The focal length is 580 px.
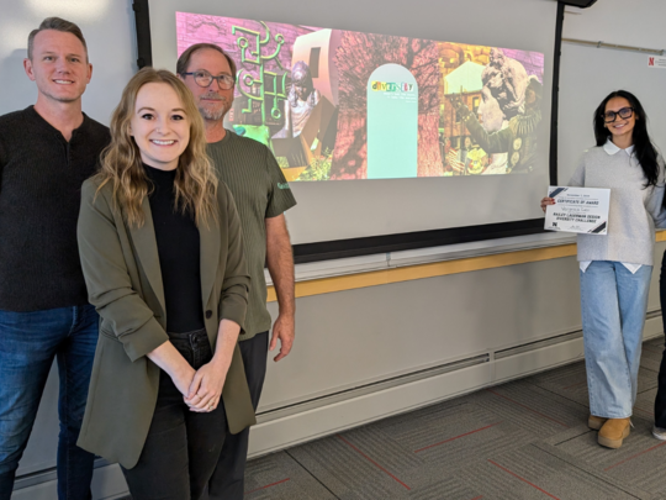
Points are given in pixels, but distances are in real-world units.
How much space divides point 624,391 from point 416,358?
1039 mm

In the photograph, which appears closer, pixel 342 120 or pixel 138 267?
pixel 138 267

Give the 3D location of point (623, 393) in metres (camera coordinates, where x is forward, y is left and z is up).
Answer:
(2.72, -1.40, -0.69)

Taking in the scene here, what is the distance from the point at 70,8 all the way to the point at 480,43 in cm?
195

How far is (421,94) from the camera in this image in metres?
2.89

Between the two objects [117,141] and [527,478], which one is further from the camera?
[527,478]

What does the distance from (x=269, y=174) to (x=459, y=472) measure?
1575 mm

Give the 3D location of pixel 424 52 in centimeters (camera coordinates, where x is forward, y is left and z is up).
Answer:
(286, -46, 98)

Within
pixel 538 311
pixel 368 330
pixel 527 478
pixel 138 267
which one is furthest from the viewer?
pixel 538 311

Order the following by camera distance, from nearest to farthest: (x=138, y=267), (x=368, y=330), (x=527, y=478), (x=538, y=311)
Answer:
(x=138, y=267) < (x=527, y=478) < (x=368, y=330) < (x=538, y=311)

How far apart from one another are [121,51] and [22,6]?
1.06 ft

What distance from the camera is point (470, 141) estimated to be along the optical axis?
310 centimetres

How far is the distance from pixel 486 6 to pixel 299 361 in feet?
6.78

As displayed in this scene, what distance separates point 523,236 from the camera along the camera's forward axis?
3.39 m

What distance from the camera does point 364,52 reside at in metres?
2.69

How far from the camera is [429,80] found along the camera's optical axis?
2.90 meters

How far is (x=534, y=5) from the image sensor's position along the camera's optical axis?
10.4ft

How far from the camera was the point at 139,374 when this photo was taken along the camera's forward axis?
54.5 inches

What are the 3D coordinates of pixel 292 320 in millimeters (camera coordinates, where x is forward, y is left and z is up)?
(2003, 135, -240)

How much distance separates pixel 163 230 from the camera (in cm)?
143

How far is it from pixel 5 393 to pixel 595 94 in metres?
3.44

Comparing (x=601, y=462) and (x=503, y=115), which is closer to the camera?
(x=601, y=462)

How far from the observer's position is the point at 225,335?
1.50 meters
